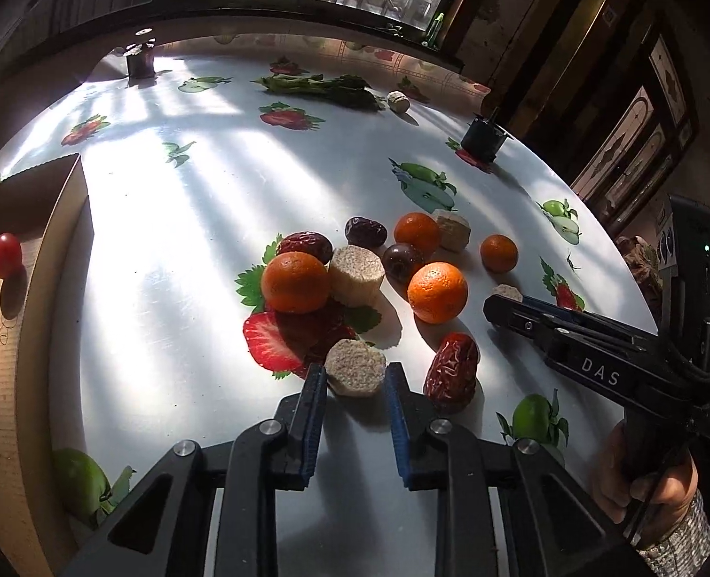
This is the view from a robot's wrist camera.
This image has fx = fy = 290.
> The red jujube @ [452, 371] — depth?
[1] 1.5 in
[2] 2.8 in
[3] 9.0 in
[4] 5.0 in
4
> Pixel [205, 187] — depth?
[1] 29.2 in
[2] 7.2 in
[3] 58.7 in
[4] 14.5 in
2
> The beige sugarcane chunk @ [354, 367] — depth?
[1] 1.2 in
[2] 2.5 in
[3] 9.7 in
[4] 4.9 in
4
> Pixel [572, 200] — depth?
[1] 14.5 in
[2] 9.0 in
1
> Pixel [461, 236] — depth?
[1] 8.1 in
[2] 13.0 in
1
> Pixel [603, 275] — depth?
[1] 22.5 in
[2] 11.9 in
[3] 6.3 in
2
